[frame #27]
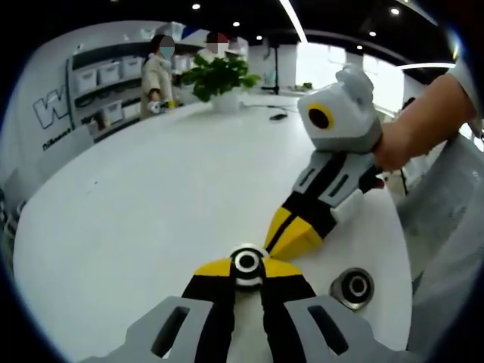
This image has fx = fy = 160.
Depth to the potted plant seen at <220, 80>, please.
0.583m.
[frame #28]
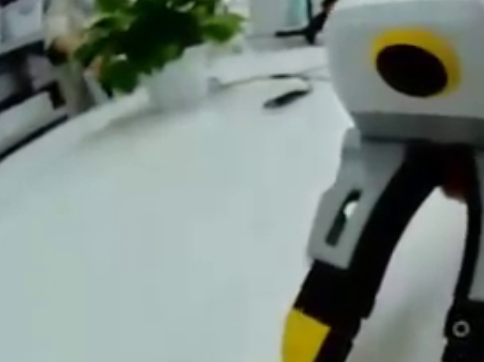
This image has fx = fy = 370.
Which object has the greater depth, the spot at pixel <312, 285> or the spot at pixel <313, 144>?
The spot at pixel <313, 144>.
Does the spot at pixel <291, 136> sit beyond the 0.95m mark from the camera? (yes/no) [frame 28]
No.
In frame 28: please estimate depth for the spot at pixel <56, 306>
0.248m.
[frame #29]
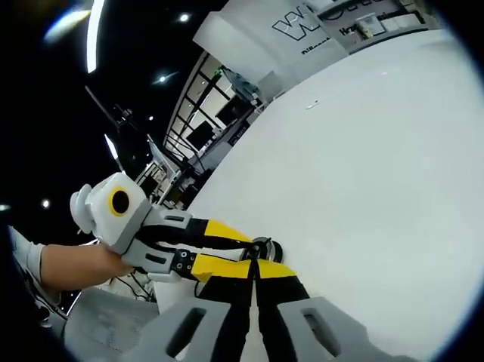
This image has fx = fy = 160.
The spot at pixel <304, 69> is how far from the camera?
0.818m.
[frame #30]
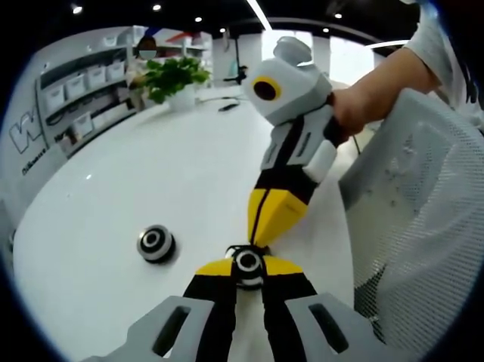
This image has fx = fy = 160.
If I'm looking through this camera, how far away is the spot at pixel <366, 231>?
0.997m.
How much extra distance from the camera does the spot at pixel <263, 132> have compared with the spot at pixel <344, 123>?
0.230m.
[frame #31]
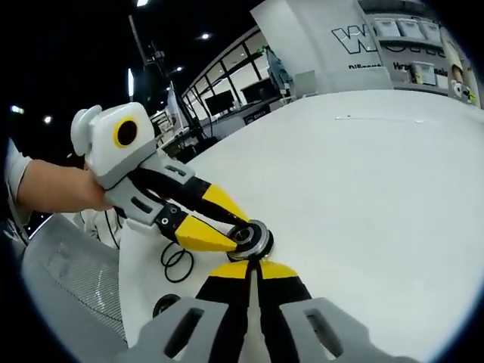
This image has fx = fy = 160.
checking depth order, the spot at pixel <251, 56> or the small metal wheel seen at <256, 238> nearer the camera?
The small metal wheel seen at <256, 238>.
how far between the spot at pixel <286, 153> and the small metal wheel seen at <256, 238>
0.194m.
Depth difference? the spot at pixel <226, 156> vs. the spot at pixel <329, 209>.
0.282m.
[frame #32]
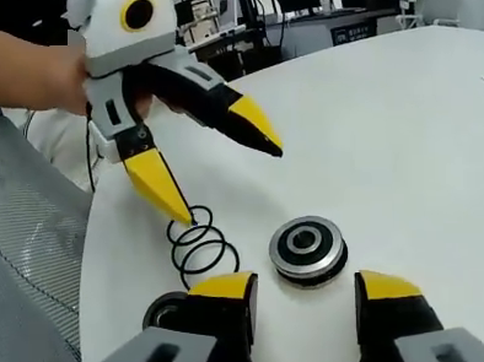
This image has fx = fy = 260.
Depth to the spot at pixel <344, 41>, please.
1.770m.
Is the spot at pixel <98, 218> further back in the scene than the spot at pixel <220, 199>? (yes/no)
Yes.
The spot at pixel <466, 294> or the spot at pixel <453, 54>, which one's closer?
The spot at pixel <466, 294>.
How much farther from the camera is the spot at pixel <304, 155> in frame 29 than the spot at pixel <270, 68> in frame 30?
0.117m.
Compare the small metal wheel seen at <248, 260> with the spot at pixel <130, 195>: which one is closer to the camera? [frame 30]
The small metal wheel seen at <248, 260>.
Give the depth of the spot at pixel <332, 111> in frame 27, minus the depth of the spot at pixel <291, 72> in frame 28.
-0.877m.
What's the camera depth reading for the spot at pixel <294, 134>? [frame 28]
0.470m.
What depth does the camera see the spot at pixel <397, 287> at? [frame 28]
0.190m.
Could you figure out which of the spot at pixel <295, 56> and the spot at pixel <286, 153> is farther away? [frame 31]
The spot at pixel <295, 56>.
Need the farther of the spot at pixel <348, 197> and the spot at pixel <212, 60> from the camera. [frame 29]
The spot at pixel <212, 60>.
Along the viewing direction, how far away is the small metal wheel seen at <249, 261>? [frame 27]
0.118m.
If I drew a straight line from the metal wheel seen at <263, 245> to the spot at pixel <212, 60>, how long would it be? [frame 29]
3.845m.
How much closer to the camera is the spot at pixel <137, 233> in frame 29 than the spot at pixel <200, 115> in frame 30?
0.420m.
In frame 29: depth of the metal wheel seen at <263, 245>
0.134m.
